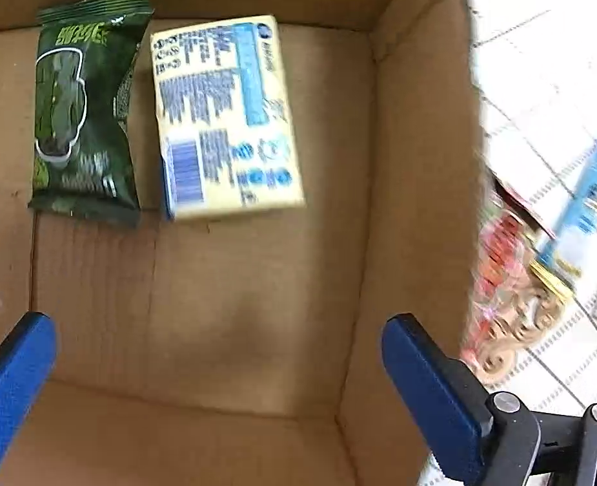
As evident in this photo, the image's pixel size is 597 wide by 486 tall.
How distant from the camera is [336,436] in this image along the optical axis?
21.1 centimetres

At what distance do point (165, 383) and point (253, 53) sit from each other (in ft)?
0.620

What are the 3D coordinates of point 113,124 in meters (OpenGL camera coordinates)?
(-0.089, 0.057, -0.171)

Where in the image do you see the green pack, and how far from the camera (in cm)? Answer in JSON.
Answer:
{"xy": [86, 105], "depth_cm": 15.6}

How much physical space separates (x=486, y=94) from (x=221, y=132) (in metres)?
0.185

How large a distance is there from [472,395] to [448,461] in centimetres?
1.6

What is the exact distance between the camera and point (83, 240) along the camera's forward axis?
0.674 feet

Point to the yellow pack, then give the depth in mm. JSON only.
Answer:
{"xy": [224, 116], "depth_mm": 164}

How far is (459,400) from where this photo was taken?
78 millimetres

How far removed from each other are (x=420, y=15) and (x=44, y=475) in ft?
0.843

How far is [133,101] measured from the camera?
199mm

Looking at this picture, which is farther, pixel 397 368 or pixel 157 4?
pixel 157 4

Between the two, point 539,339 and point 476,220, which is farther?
point 539,339

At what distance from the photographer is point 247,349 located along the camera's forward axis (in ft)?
0.733

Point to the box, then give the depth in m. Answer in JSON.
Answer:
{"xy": [253, 280], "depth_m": 0.220}

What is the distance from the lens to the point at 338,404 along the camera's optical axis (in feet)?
0.766

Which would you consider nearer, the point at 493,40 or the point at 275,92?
the point at 275,92

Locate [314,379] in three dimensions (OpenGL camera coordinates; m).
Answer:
(0.012, -0.081, -0.230)

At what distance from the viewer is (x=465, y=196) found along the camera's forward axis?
5.14 inches

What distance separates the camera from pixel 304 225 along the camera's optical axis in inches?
8.64
